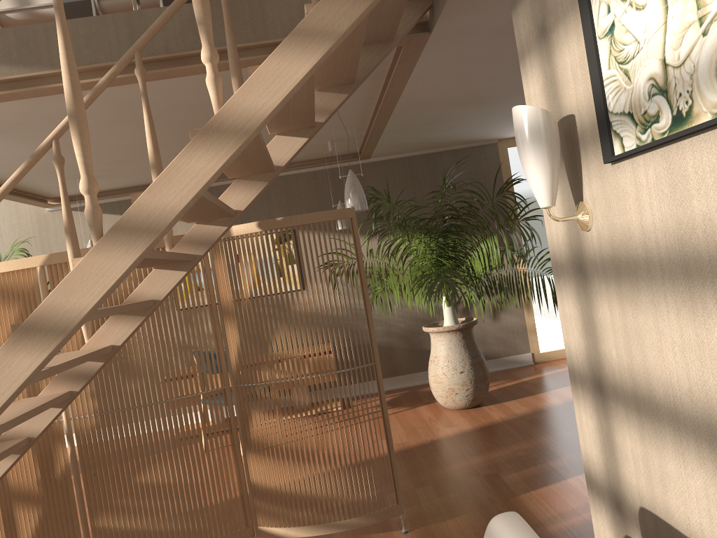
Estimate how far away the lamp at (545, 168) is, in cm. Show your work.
Edges: (531, 105), (581, 229)
Physical size ≈ 35.3 cm
Size in the image = sqrt((581 - 531)^2 + (229 - 105)^2) = 134 px
Focal length ≈ 620 px
Distance = focal length * physical size / size in the image = 620 * 35.3 / 134 = 163.3 cm
